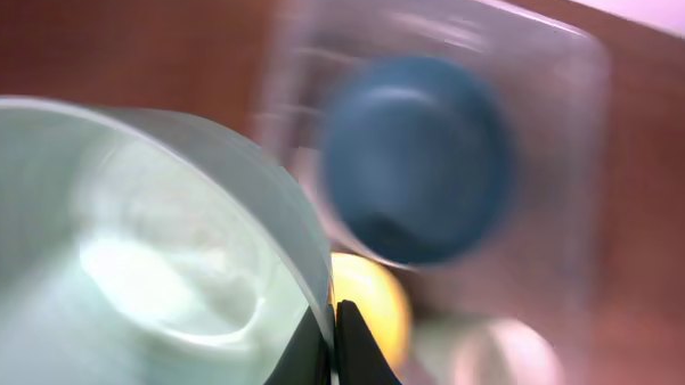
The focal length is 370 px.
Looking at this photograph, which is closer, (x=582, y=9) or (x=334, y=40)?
(x=334, y=40)

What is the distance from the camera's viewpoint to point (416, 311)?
0.400 metres

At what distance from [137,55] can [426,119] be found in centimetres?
30.6

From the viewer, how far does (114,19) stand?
0.371 meters

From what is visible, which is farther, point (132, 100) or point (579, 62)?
point (579, 62)

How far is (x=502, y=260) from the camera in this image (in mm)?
436

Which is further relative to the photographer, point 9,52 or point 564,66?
point 564,66

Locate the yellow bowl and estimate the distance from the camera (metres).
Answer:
(368, 303), 0.324 metres

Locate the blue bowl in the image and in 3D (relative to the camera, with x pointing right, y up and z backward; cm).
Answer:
[414, 155], at (7.6, 3.9, -39.4)

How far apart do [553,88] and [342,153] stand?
0.321 metres

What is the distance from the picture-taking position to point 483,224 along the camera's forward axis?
374 mm

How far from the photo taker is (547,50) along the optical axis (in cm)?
50.4

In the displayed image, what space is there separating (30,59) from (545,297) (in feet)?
1.985

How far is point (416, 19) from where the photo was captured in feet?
1.507

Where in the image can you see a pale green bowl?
(120, 246)

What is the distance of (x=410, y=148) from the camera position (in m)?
0.394

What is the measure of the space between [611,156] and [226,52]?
1.675 feet

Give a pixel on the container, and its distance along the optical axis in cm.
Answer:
[569,68], 50.8 cm

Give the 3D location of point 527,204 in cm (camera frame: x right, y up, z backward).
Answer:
(22.7, -1.5, -45.7)

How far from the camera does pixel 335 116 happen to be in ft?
1.205

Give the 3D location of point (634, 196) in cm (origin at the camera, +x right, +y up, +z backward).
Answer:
(39.3, -0.5, -50.1)
